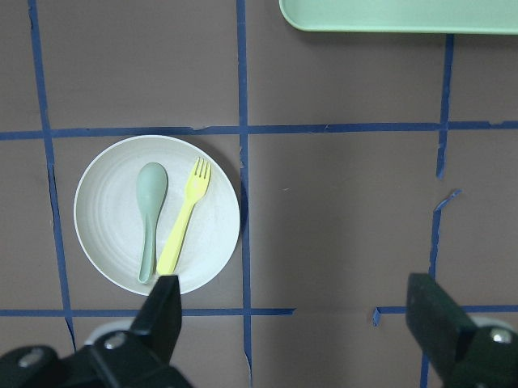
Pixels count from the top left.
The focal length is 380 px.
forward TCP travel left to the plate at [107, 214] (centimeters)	30.2
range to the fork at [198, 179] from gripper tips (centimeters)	31.6
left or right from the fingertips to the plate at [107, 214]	left
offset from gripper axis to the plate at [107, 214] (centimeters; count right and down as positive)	[-21.5, 5.2]
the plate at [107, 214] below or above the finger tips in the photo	above
